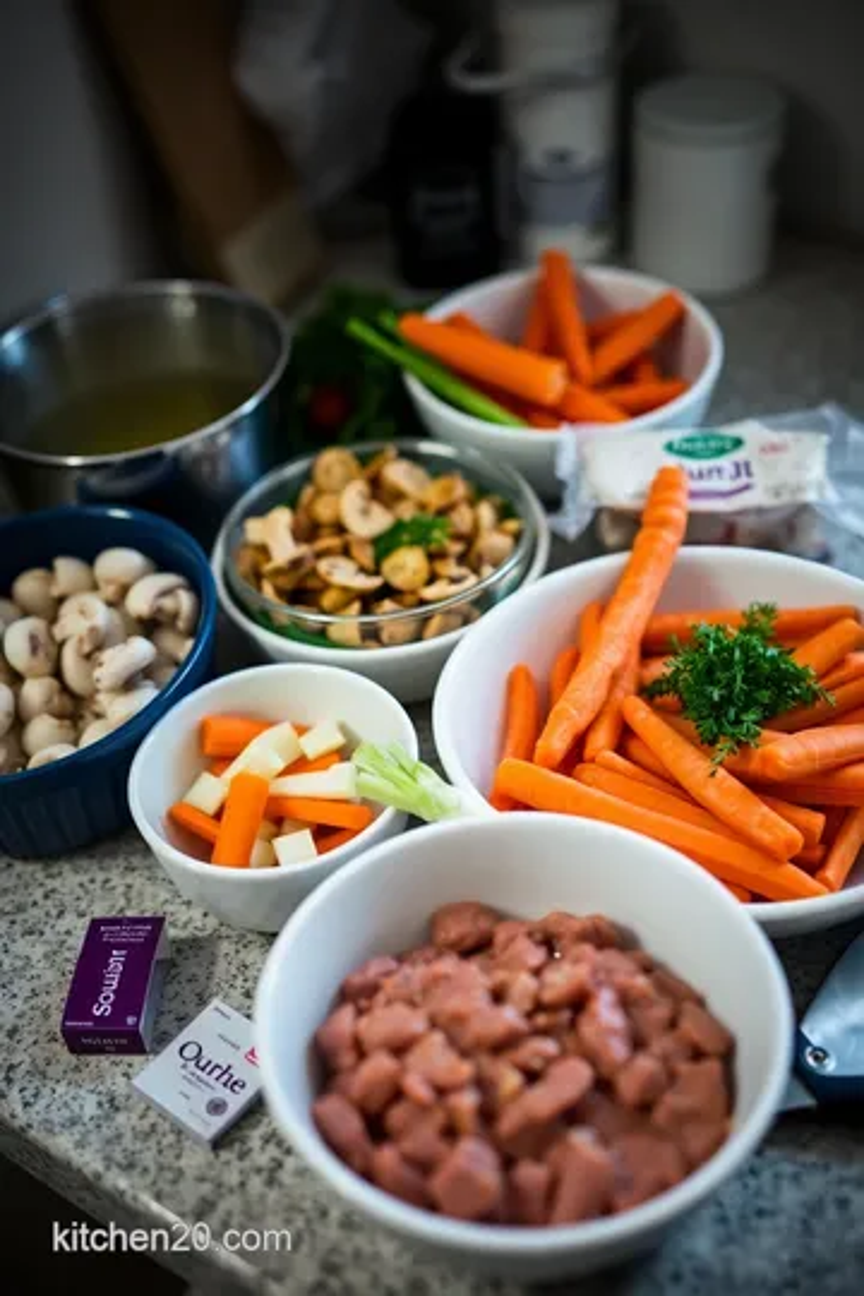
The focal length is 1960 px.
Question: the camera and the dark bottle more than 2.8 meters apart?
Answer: No

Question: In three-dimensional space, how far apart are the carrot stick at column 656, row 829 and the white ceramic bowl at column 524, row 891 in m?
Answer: 0.071 meters

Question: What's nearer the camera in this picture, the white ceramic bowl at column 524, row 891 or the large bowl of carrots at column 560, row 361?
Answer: The white ceramic bowl

